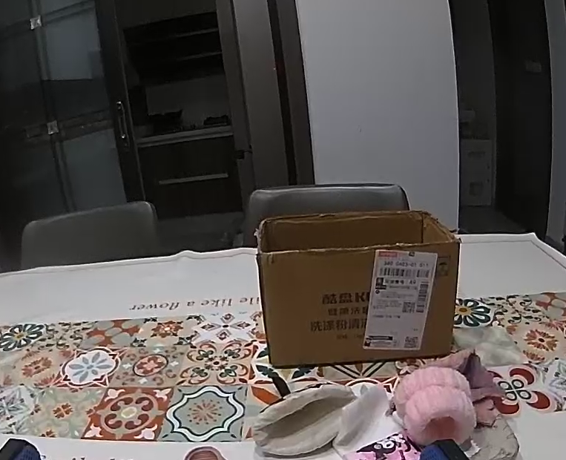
The depth of the tiled runner located at x=87, y=380 is 53.4 cm.
The depth of the cream pouch located at x=302, y=424 is 40.0 cm.
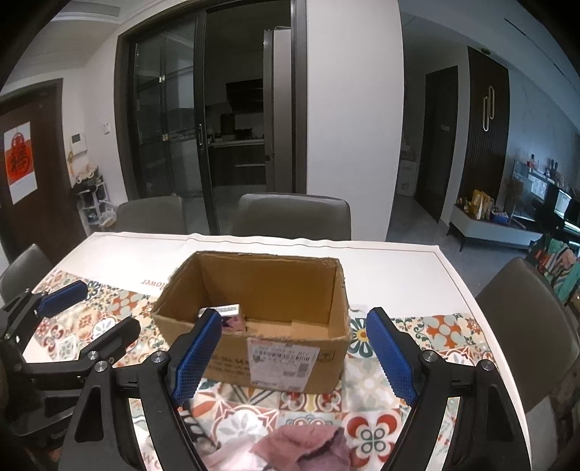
The depth of the table located at x=398, y=264 is 54.6 cm.
The depth of pixel x=332, y=226 is 65.3 cm.
